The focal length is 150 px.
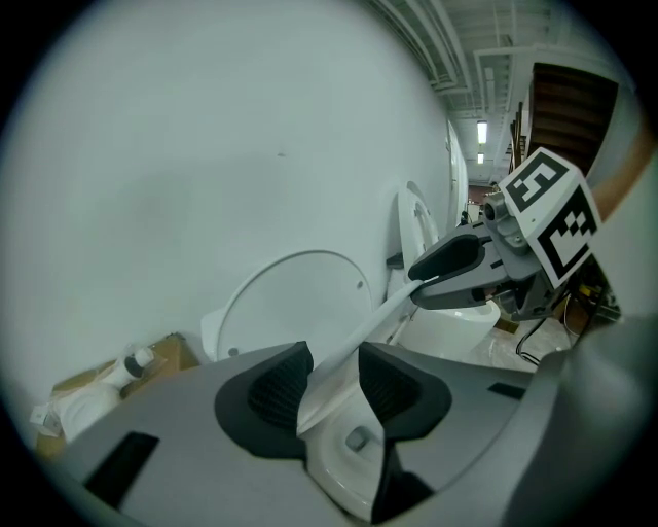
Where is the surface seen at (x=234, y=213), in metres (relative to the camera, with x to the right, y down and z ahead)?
(-0.239, -0.126, 0.337)

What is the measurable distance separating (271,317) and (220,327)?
7.5cm

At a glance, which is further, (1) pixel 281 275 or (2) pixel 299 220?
(2) pixel 299 220

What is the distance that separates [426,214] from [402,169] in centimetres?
32.6

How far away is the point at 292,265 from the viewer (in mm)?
236

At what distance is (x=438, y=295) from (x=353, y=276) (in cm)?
21.3

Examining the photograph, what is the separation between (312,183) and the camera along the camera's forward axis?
0.462 metres

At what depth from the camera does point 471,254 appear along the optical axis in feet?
0.503

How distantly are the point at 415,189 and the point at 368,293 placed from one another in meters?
0.821

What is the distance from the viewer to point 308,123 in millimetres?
397

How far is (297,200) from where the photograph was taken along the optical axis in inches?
17.47

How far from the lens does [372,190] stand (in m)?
0.680

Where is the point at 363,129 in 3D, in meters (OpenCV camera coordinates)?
(0.140, -0.606, 0.557)

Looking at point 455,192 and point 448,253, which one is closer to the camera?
point 448,253

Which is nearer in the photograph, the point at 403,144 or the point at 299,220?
the point at 299,220

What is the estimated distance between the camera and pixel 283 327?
0.238 m

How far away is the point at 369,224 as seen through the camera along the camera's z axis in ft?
2.335
